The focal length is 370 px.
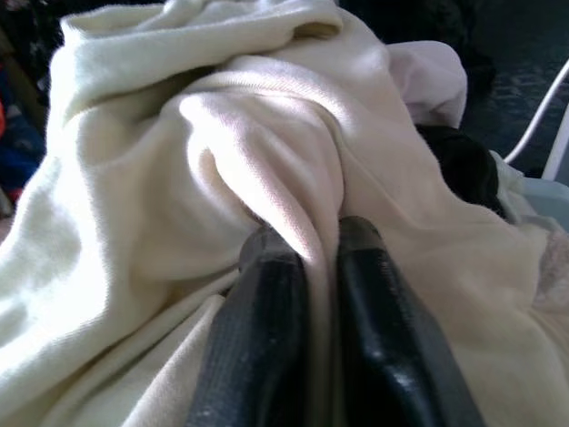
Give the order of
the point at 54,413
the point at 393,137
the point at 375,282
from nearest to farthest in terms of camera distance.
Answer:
1. the point at 375,282
2. the point at 54,413
3. the point at 393,137

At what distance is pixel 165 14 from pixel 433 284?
12.4 centimetres

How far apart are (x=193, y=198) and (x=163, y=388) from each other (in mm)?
44

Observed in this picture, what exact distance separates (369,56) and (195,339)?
9.9 centimetres

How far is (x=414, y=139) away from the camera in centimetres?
11.3

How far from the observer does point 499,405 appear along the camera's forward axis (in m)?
0.08

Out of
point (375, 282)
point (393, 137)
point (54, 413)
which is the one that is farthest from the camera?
point (393, 137)

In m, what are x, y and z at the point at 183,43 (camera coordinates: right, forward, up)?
(-0.029, 0.104, 0.048)

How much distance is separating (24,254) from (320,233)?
73 mm

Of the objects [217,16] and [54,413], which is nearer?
[54,413]

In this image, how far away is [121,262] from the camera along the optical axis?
8.4 cm

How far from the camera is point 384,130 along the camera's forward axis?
0.10 m

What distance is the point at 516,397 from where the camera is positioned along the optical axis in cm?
7.9

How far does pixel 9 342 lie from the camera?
0.09 metres

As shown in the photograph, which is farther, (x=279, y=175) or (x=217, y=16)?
(x=217, y=16)

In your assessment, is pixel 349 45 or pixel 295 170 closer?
pixel 295 170

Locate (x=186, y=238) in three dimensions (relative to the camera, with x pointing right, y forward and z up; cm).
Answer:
(-2.5, 9.4, -0.6)

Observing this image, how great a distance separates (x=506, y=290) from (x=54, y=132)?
0.13m

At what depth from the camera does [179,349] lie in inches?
3.01

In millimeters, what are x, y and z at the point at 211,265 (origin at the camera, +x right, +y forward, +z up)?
(-18, 91, -13)

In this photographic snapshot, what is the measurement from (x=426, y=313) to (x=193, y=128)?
0.238 ft

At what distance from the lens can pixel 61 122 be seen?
0.312 ft

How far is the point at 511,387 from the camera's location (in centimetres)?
8.1
